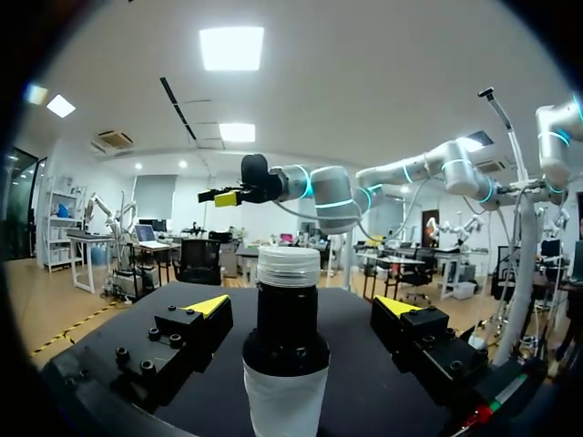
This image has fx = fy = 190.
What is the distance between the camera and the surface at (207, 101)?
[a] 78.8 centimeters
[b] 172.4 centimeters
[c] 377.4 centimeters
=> b
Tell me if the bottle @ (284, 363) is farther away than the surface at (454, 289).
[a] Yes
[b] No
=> b
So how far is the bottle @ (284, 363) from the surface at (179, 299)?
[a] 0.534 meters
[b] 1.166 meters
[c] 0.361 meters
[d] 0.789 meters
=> a
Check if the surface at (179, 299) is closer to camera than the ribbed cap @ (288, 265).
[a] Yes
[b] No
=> b
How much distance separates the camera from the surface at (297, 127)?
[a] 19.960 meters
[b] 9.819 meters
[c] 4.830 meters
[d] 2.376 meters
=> d
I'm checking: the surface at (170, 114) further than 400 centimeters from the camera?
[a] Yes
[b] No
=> b
